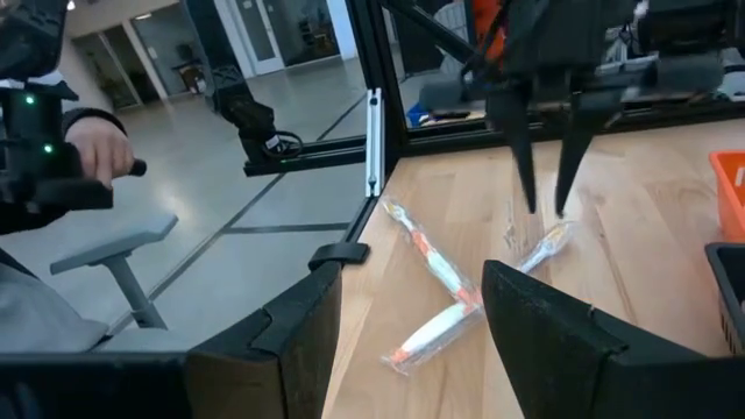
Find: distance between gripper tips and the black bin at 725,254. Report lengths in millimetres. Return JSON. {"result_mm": 203}
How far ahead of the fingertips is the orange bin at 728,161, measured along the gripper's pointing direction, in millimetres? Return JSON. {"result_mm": 171}
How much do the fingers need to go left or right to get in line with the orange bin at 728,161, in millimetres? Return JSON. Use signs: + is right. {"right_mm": 246}
